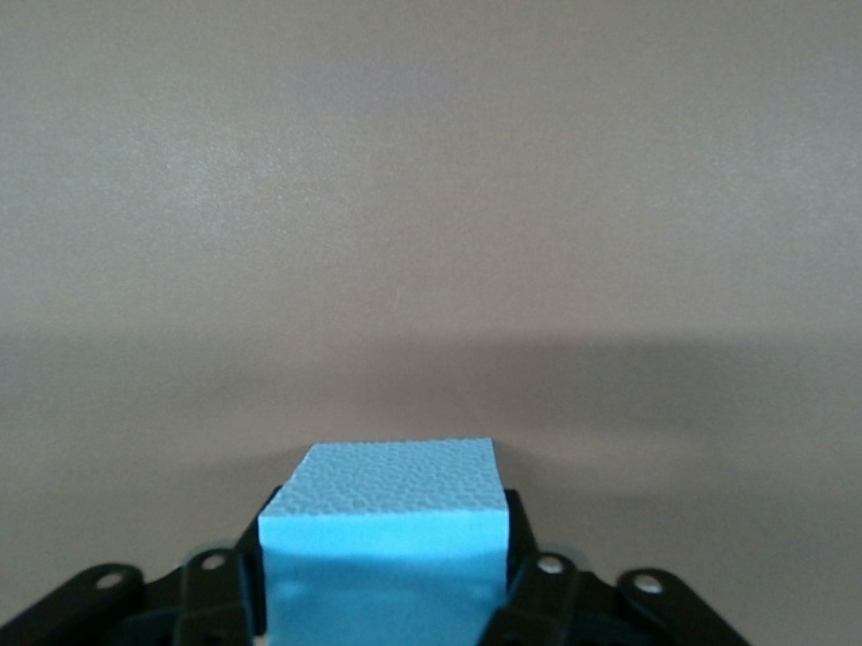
Along the camera's viewing axis, the blue block at x=384, y=539 is 0.122 m out.
